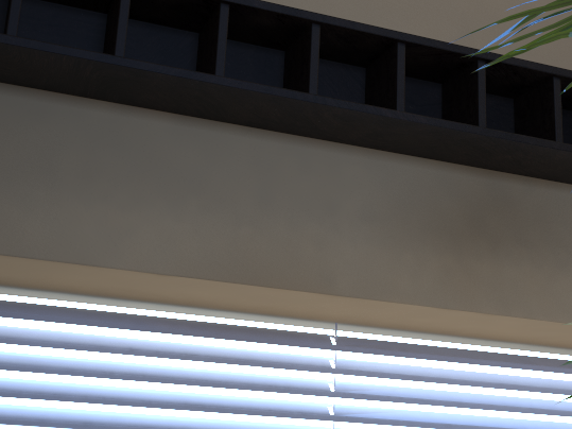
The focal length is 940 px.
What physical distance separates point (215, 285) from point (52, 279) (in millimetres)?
374

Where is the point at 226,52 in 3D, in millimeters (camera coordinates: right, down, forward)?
(-137, -373, 2153)

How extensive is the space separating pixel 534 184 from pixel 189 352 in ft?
3.20

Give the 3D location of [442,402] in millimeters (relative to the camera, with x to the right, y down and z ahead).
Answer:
(421, 508, 2564)

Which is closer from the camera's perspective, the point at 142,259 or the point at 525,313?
the point at 142,259

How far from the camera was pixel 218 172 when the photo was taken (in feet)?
6.92

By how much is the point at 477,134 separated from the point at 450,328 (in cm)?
62

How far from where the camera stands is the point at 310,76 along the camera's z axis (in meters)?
2.02

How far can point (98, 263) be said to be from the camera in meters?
1.96

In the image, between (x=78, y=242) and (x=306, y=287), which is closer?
(x=78, y=242)

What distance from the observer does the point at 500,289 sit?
7.57 feet

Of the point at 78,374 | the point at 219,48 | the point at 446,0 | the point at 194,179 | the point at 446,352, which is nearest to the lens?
the point at 219,48

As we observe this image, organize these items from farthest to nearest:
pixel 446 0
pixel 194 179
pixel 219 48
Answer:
1. pixel 446 0
2. pixel 194 179
3. pixel 219 48

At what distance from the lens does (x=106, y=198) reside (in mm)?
2003

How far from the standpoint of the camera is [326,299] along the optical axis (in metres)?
2.20

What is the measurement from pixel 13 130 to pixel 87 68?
0.22 metres

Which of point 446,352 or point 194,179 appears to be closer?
point 194,179

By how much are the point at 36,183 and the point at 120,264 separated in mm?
244

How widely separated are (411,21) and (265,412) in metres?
1.06

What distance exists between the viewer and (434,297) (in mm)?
2235

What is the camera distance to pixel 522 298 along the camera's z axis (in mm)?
2326

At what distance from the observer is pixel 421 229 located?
2.27 m

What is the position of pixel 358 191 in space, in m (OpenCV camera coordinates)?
(0.17, -0.05, 2.23)
